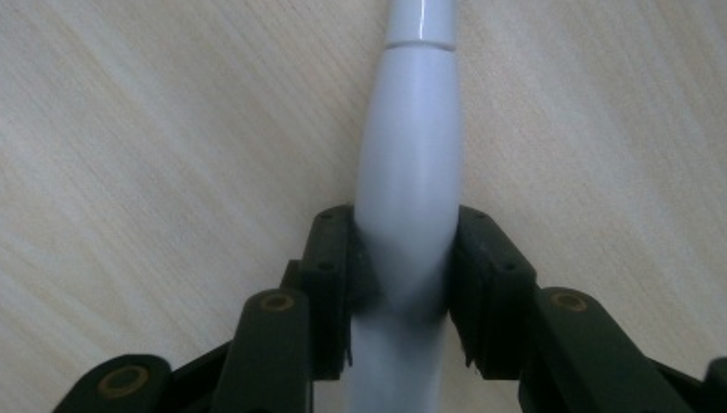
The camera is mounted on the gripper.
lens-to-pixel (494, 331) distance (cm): 7
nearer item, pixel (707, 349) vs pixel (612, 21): pixel (612, 21)
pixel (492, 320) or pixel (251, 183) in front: pixel (492, 320)
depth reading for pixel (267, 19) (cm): 10
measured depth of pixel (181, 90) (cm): 10
